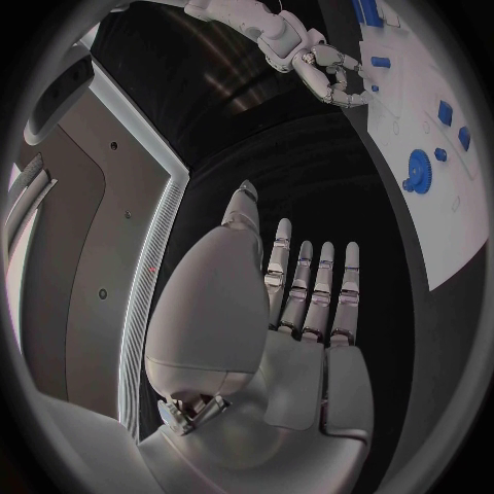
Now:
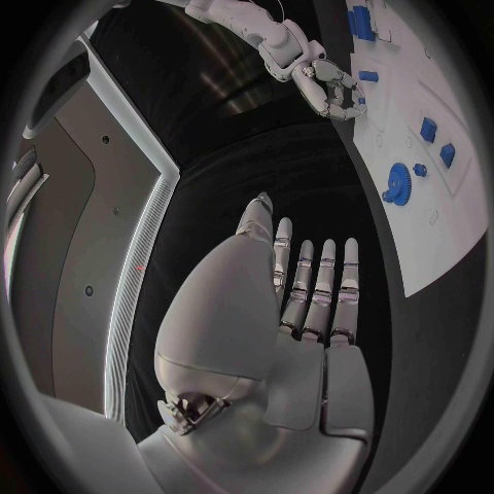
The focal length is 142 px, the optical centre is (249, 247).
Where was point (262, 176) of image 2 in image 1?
[274, 171]
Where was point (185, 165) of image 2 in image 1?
[195, 166]
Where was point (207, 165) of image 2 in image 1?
[216, 164]
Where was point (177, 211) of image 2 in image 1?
[188, 212]
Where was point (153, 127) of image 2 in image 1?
[161, 130]
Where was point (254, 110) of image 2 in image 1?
[260, 106]
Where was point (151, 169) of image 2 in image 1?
[161, 171]
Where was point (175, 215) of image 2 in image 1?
[186, 216]
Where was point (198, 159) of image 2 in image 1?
[207, 158]
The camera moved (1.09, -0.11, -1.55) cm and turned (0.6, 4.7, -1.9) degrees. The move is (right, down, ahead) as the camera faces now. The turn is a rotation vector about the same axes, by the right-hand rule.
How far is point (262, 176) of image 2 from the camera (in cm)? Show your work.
In image 1: (274, 171)
Lens distortion: too large to triangulate
Estimated depth ≈ 75.3 cm
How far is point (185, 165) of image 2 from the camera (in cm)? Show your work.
In image 1: (195, 166)
Lens distortion: too large to triangulate
Estimated depth ≈ 140.6 cm
